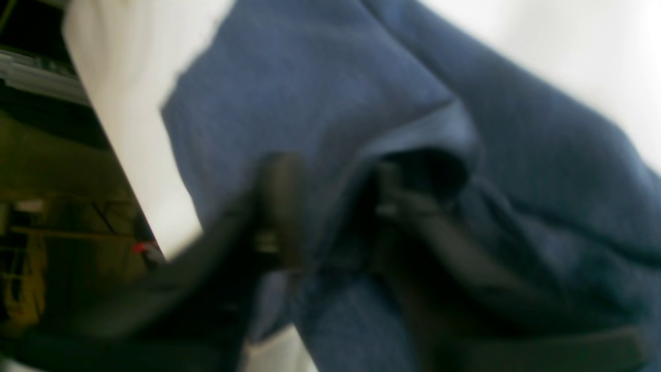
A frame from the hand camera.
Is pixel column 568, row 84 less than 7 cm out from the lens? no
